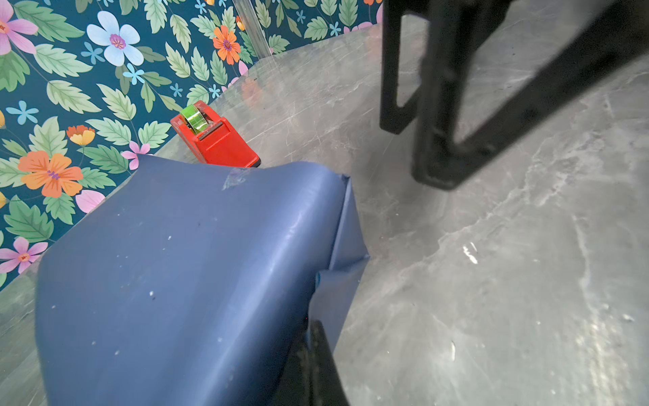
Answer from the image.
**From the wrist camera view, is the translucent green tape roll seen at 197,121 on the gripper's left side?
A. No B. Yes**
B

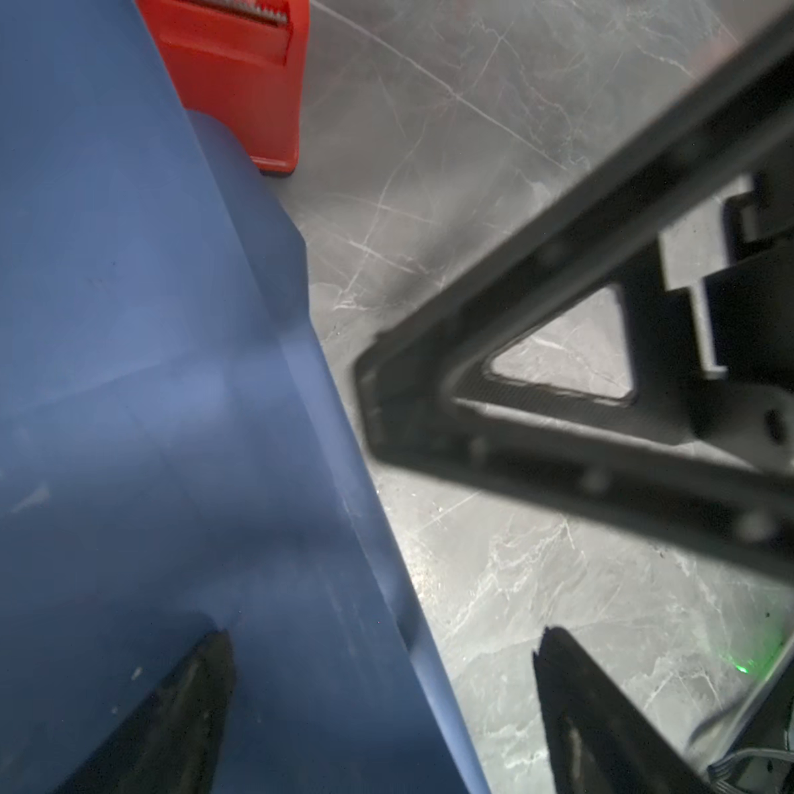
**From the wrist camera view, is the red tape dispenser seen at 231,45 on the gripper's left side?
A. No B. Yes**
B

